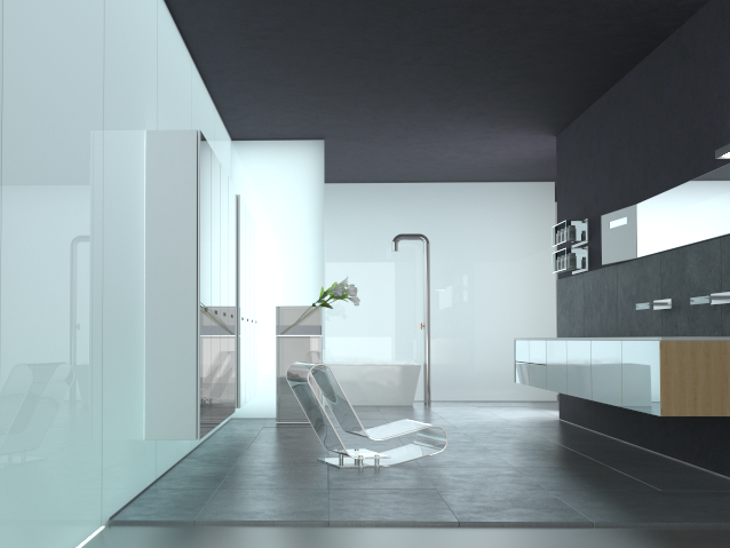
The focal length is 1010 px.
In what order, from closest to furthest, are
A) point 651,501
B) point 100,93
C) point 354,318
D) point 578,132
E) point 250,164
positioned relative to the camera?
1. point 100,93
2. point 651,501
3. point 578,132
4. point 250,164
5. point 354,318

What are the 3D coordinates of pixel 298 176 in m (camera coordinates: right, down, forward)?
(-0.91, -1.32, 13.76)

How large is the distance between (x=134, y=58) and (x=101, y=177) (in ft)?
4.53

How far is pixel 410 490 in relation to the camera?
7.19m

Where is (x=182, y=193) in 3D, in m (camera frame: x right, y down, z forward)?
(-1.30, -0.57, 7.20)

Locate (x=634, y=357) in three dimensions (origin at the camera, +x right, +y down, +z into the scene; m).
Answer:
(2.04, 0.64, 7.87)

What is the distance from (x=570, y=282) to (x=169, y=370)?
23.4 ft

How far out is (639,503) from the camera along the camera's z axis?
22.0 ft

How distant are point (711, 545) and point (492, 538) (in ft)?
3.72

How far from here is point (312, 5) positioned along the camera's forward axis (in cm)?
831

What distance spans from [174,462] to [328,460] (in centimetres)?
134

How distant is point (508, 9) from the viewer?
855 cm

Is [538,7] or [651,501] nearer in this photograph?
[651,501]

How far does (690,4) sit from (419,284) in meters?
9.51

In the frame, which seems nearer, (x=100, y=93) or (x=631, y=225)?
(x=100, y=93)

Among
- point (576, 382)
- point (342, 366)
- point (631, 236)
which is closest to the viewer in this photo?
point (576, 382)

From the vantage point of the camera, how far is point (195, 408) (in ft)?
23.3

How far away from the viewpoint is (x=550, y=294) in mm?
17652

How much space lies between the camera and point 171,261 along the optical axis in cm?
716

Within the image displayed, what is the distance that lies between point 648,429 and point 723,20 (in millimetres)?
3894

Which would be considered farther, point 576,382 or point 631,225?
point 631,225

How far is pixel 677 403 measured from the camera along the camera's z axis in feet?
23.8

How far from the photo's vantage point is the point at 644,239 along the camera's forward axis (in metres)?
9.96
